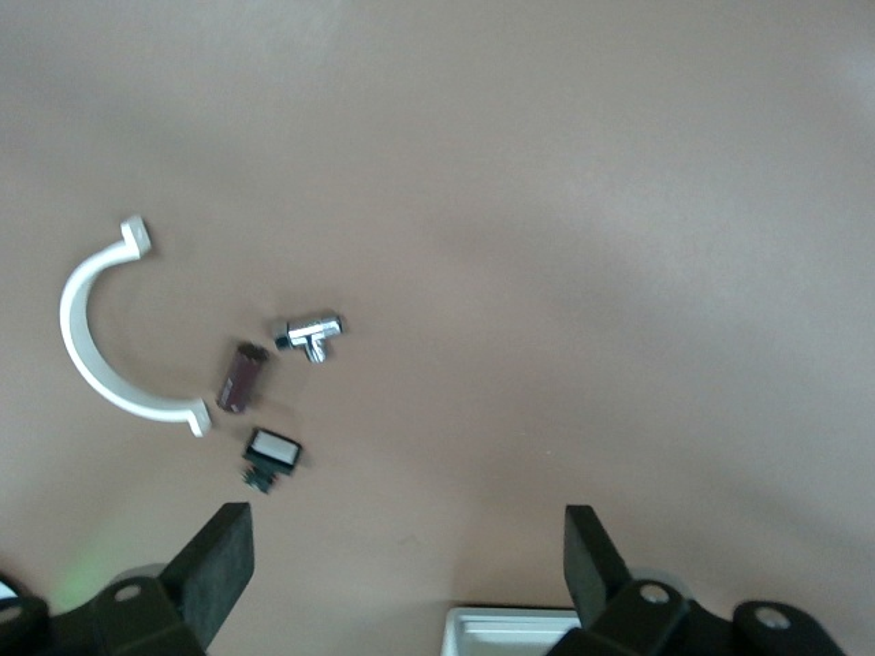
Prompt: What is the vertical displacement of the shiny metal fitting from the gripper axis in the end effector's frame? (Unit: mm)
Response: up 37 mm

Prompt: What is the vertical displacement of the white curved clip from the gripper axis in the end effector's frame? (Unit: mm)
Response: up 34 mm

Prompt: How much space is there between your fingertips and the dark brown block? (Unit: mm)
Response: 349 mm

